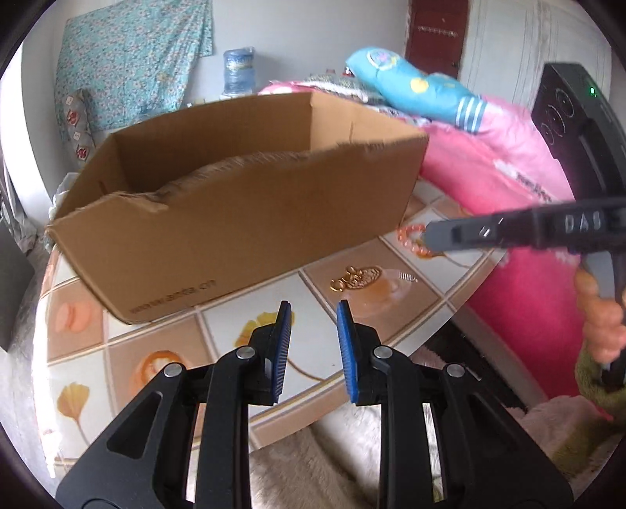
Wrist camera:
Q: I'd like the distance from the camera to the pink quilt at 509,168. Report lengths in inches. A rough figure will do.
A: 16 in
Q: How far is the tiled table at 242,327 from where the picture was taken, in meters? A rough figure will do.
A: 0.17 m
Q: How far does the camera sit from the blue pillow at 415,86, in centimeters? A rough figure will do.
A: 55 cm
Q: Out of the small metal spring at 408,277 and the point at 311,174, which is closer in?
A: the point at 311,174
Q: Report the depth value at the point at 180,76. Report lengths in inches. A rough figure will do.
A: 50 in
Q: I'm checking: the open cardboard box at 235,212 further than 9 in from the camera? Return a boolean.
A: false
